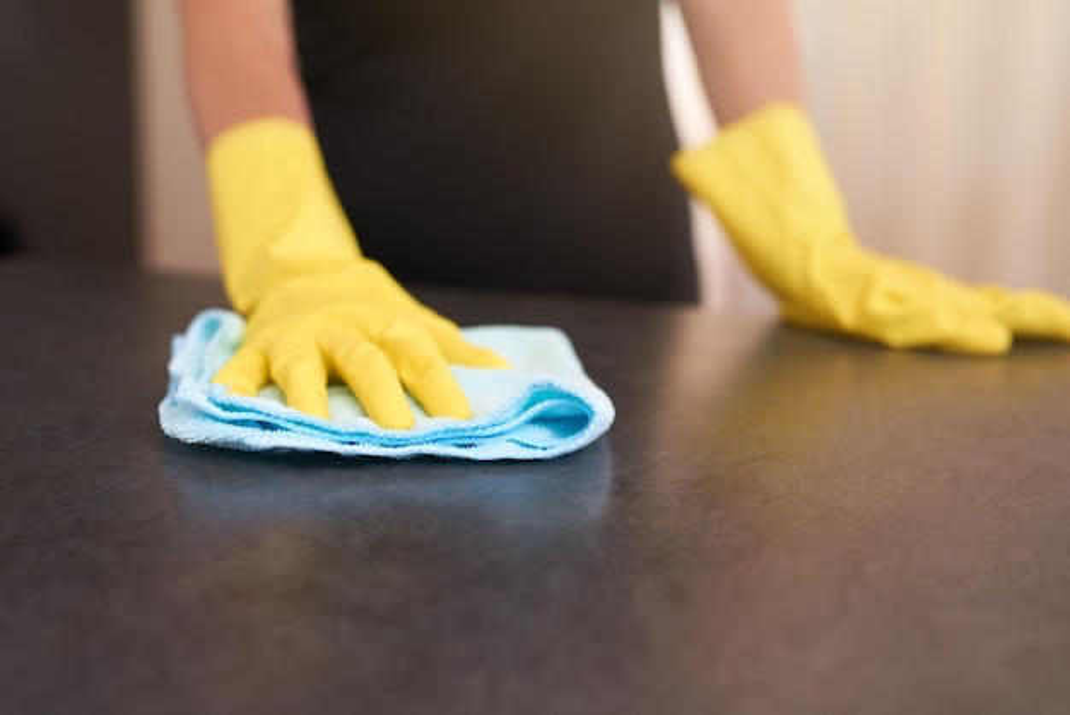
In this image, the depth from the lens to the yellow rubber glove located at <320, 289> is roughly 1070mm.
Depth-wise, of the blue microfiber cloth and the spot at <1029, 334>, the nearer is the blue microfiber cloth.
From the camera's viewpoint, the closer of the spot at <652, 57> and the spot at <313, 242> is the spot at <313, 242>.
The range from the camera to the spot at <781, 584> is 728mm.
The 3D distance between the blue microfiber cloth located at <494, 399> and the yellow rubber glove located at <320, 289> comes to 207mm.
